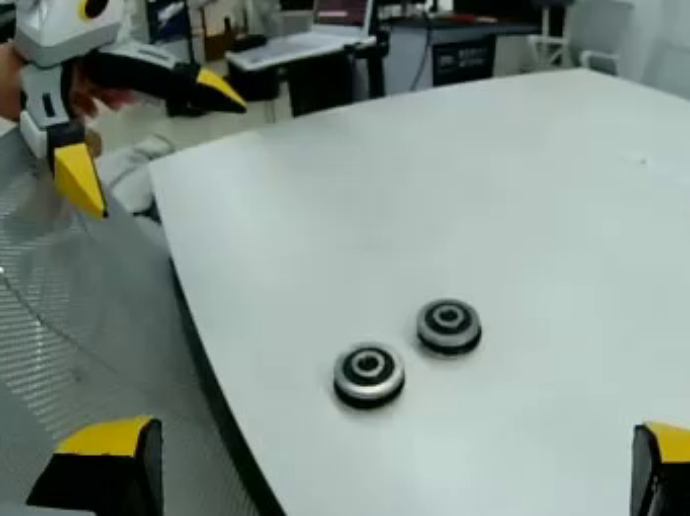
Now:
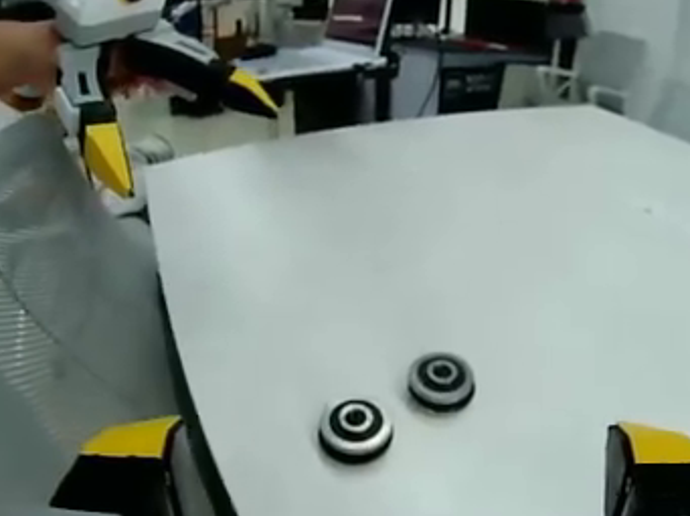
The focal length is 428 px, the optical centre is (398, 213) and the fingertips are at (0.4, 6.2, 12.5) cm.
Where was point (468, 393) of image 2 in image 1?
[475, 335]
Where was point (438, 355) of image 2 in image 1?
[443, 301]
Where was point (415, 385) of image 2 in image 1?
[424, 330]
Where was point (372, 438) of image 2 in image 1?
[384, 383]
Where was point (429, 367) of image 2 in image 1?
[436, 312]
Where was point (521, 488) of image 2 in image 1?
[534, 428]
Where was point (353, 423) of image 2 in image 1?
[365, 369]
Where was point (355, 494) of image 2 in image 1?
[370, 440]
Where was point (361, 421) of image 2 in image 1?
[373, 367]
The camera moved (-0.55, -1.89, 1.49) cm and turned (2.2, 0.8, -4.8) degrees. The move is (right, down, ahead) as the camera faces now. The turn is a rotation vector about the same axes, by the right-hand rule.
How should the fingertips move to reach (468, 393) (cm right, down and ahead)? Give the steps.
Same point in image 1: (475, 335)
Lens distortion: too large to triangulate
Estimated depth ≈ 25.3 cm
Right of the camera ≈ 4.4 cm
Down from the camera ≈ 11.4 cm
Offset = (right, down, depth) - fingertips = (4.4, 11.4, 25.3) - (0.4, 6.2, 12.5) = (4.0, 5.2, 12.8) cm
Between the fingers? no
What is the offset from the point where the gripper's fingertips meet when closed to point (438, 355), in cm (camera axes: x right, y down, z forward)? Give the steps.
Same point in image 1: (443, 301)
Lens distortion: too large to triangulate
Estimated depth ≈ 26.8 cm
Right of the camera ≈ 2.6 cm
Down from the camera ≈ 9.2 cm
Offset = (right, down, depth) - fingertips = (2.6, 9.2, 26.8) - (0.4, 6.2, 12.5) = (2.2, 3.0, 14.3) cm
Between the fingers? no
